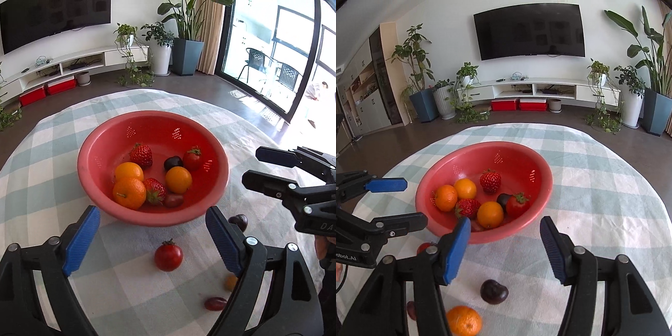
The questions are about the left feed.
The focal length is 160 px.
Between the surface at <218, 234> and the surface at <174, 298>, the object deeper in the scene is the surface at <174, 298>.
The range offset of the surface at <82, 153> beyond the tomato @ <168, 254> is 1.3 in.
Seen from the camera, of the red colander @ <157, 219> and the surface at <173, 170> the further one is the surface at <173, 170>.
